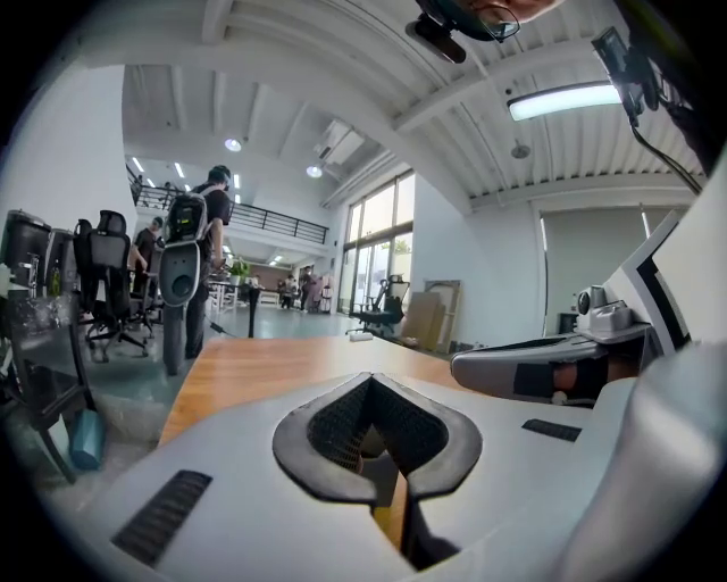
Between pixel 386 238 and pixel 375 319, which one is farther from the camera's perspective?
pixel 386 238

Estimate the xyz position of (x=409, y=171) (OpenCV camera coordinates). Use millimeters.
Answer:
(1150, -3201, 4015)

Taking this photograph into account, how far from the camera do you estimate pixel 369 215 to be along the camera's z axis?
16.806 ft

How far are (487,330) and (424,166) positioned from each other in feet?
7.716

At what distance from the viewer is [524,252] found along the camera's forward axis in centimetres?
187.3

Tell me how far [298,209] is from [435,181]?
205.43 inches

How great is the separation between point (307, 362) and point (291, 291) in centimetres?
498.2

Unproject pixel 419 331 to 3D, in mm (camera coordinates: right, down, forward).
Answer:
(899, 706, 2802)

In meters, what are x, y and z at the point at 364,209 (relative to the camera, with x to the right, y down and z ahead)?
(-0.088, -2.654, 5.371)

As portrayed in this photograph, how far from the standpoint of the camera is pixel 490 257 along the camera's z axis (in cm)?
225.6

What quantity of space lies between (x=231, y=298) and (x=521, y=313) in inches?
274.67

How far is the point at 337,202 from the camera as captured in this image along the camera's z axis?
5938 millimetres

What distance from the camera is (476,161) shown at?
164.8cm

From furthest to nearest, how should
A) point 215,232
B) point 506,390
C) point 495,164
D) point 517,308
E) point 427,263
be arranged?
point 427,263 > point 517,308 > point 495,164 > point 215,232 > point 506,390

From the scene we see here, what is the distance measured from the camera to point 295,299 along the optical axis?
5287mm

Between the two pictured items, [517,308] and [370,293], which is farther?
[370,293]

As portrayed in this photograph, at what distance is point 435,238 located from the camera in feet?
9.854

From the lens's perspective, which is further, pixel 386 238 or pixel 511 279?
pixel 386 238

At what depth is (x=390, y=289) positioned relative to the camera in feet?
9.744

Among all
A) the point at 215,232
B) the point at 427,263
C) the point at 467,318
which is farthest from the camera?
the point at 427,263

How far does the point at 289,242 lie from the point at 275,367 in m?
5.711

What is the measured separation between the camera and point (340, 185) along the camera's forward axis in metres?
5.681

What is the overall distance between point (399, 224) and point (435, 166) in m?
2.283
